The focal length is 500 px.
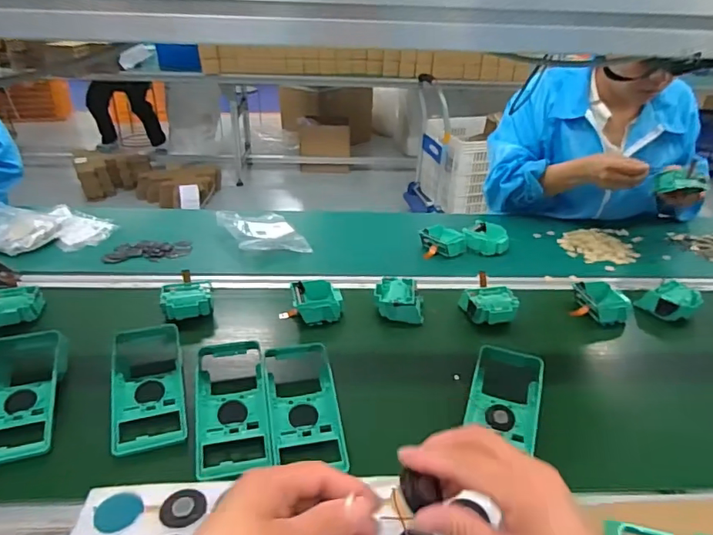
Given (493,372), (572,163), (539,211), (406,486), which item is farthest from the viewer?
(539,211)

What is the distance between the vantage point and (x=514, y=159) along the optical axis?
120.7cm

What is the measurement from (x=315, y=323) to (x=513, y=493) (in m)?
0.552

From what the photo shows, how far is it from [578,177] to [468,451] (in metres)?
0.916

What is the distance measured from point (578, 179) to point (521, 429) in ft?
2.177

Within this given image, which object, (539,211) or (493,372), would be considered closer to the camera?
(493,372)

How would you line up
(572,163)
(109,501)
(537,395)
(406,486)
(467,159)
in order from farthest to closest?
(467,159), (572,163), (537,395), (109,501), (406,486)

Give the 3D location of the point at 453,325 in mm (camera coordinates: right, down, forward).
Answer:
(159, 95, 814)

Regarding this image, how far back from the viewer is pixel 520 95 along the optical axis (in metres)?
1.172

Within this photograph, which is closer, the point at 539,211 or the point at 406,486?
the point at 406,486

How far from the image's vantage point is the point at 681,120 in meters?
1.148

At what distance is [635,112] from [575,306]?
0.559 metres

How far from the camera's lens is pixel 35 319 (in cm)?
80.0

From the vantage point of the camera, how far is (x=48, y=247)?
1.014 metres

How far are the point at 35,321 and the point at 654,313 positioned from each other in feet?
3.399

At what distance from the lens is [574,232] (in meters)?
1.150

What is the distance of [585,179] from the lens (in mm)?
1047

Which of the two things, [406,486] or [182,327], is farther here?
[182,327]

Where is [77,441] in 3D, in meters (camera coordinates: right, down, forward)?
(-0.410, 0.255, 0.731)

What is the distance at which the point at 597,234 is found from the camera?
1.142 m

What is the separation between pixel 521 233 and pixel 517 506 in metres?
0.956

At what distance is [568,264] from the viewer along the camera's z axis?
3.396 ft

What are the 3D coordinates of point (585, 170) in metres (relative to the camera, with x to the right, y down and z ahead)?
(0.477, -0.201, 1.036)
